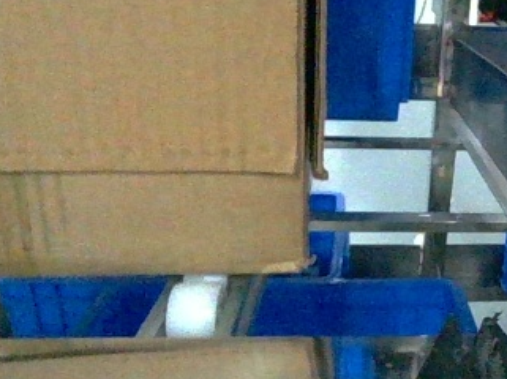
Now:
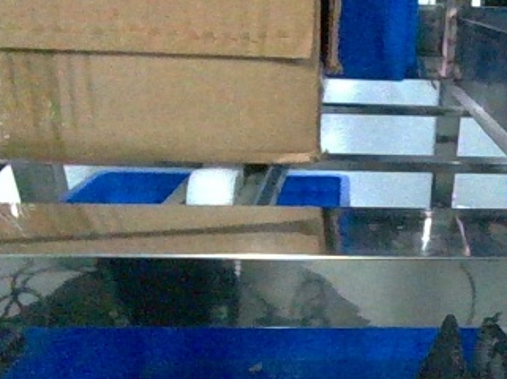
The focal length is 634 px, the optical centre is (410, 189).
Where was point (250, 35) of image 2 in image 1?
[230, 150]
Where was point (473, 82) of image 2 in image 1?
[470, 108]
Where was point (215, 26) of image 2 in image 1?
[193, 143]
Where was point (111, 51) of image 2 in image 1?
[83, 170]
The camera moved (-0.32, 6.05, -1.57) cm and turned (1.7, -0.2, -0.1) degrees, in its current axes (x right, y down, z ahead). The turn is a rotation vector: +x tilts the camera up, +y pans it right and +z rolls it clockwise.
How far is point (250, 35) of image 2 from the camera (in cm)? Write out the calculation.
Match in image 1: (230, 150)
Lens distortion: small
Without the rotation = (230, 150) rotated by (-1.7, 0.2, 0.1) degrees = (233, 169)
Parallax in y = 169 - 35 = 134 px
Pixels from centre = 169 - 189 = -20 px
Depth = (focal length * move down - pixels from centre * move ahead) / parallax = (634 * 6.05 - (-20) * (-1.57)) / 134 = (3835.7 - 31.4) / 134 = 3804.3 / 134 = 28.4 cm
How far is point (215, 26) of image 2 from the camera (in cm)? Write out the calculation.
Match in image 1: (193, 143)
Lens distortion: small
Without the rotation = (193, 143) rotated by (-1.7, 0.2, 0.1) degrees = (196, 162)
Parallax in y = 162 - 26 = 136 px
Pixels from centre = 162 - 189 = -27 px
Depth = (focal length * move down - pixels from centre * move ahead) / parallax = (634 * 6.05 - (-27) * (-1.57)) / 136 = (3835.7 - 42.39) / 136 = 3793.31 / 136 = 27.9 cm
